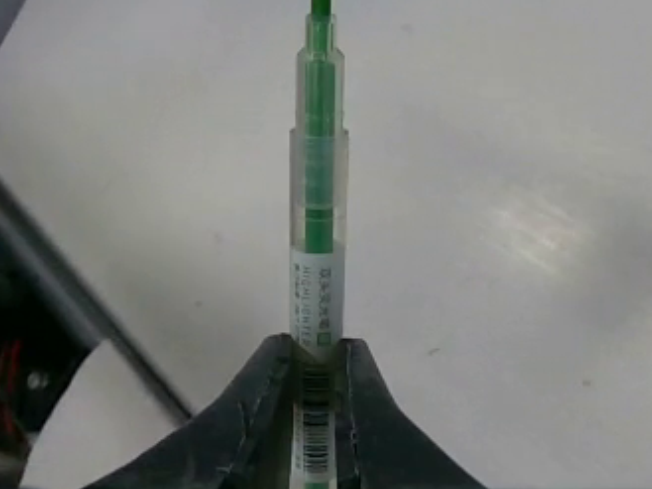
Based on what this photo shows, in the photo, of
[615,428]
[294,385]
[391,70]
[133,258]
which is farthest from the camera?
[133,258]

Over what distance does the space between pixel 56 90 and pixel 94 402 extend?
0.279m

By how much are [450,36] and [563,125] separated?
0.087 m

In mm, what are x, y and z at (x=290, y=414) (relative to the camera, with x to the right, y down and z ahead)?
(-5, 23, 103)

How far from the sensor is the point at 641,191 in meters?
0.312

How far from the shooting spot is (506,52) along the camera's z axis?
37.3cm

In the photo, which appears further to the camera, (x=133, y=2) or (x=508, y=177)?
(x=133, y=2)

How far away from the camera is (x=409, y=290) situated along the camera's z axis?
0.367 m

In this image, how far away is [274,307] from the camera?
0.415 m

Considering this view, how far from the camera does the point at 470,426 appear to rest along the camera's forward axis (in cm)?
32.7

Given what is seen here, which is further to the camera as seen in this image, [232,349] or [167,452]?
[232,349]

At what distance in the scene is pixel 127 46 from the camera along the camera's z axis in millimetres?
583

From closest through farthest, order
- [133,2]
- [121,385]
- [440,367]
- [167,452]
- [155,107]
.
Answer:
[167,452] → [440,367] → [121,385] → [155,107] → [133,2]

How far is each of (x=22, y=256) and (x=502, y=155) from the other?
371mm

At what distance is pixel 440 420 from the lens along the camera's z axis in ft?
1.102

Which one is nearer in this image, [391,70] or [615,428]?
[615,428]

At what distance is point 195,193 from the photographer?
48.4 cm

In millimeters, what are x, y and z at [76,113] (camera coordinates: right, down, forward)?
(-190, -100, 599)

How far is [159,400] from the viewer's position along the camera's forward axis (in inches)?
17.40

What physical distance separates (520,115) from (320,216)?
0.251 m

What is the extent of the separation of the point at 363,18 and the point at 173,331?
0.211 metres

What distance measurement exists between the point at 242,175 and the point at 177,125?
0.081 m

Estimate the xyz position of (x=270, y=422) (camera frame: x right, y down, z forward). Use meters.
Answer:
(-0.007, 0.023, 0.100)
